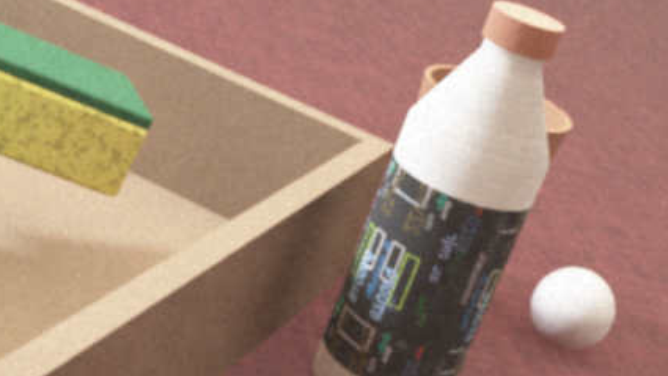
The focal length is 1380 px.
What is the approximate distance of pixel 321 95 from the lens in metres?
1.004

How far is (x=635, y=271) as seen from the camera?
884 mm

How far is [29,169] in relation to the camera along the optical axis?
70.6cm

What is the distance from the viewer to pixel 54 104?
57.9 cm

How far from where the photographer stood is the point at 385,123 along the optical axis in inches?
39.09

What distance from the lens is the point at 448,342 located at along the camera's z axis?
0.589 metres

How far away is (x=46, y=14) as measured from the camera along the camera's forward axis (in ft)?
2.438

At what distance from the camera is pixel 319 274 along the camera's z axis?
2.214ft
